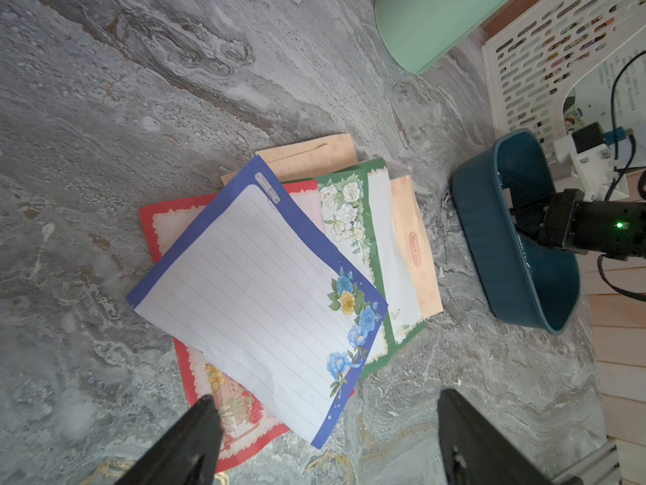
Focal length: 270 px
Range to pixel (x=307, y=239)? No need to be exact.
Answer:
About 22 cm.
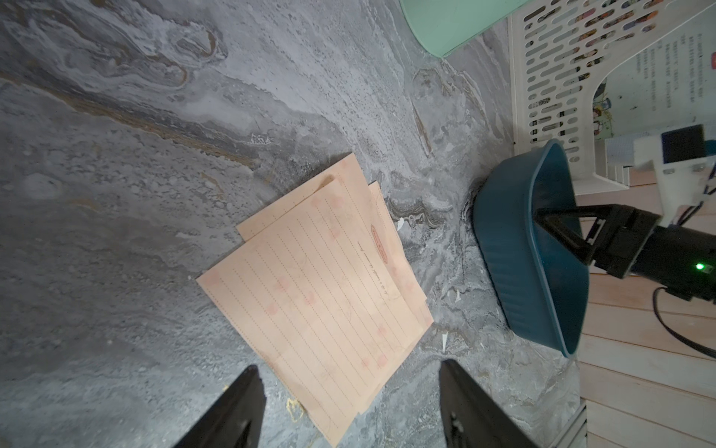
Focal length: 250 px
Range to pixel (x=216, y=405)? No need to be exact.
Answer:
About 7 cm.
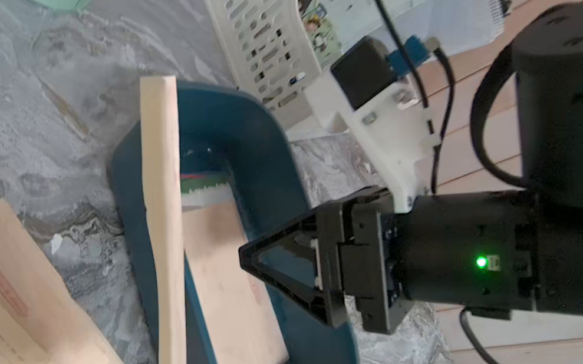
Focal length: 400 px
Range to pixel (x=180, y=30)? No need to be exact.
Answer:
About 40 cm.
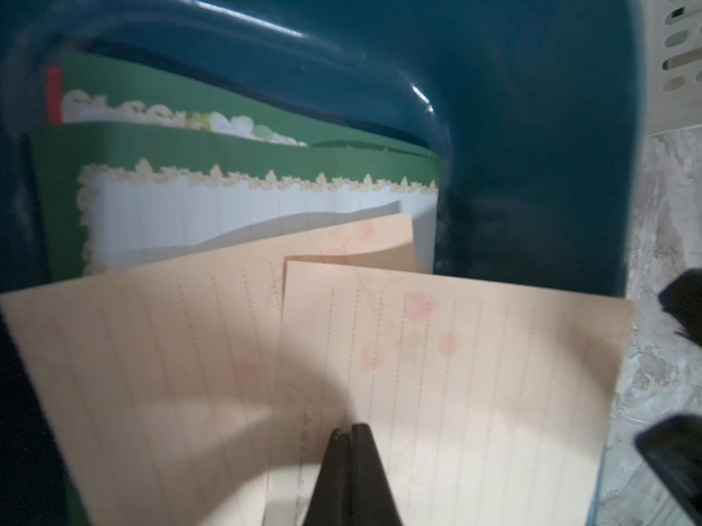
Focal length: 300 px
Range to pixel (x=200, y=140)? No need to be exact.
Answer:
About 8 cm.
